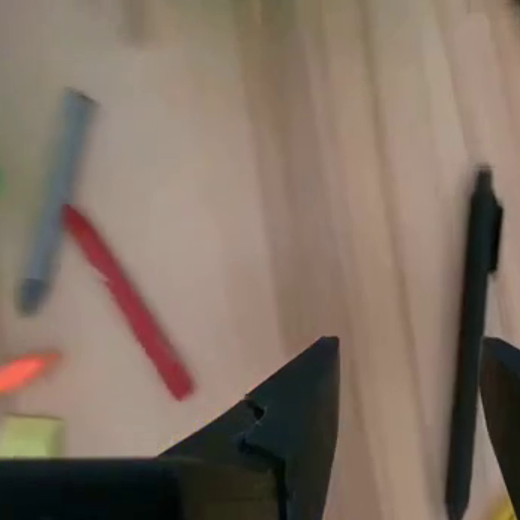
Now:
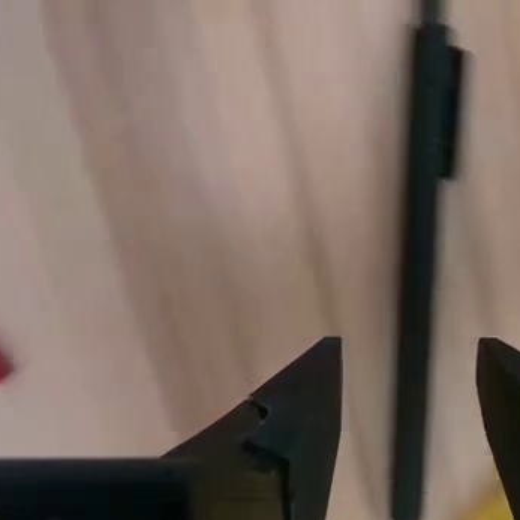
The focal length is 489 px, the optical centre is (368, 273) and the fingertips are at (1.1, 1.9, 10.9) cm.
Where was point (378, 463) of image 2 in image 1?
[439, 487]
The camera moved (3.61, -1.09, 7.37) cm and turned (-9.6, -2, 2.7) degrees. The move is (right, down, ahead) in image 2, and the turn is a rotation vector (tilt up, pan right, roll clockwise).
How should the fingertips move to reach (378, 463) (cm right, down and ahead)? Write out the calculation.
Same point in image 1: (439, 487)
Lens distortion: small
Without the rotation = (439, 487) rotated by (9.6, 2, -2.7) degrees = (460, 392)
Parallax in x = 460 − 378 = 82 px
Pixels from centre = 460 − 368 = 92 px
Depth = (focal length × move right − pixels from centre × move ahead) / parallax = (489 × 3.61 − 92 × 7.37) / 82 = (1765.29 − 678.04) / 82 = 1087.25 / 82 = 13.3 cm
Right of the camera = (x − centre x) × depth / focal length = (378 − 368) × 13.3 / 489 = 0.3 cm
Down from the camera = (y − centre y) × depth / focal length = (463 − 273) × 13.3 / 489 = 5.2 cm
Offset = (right, down, depth) − fingertips = (0.3, 5.2, 13.3) − (1.1, 1.9, 10.9) = (-0.8, 3.3, 2.4) cm
Between the fingers? no
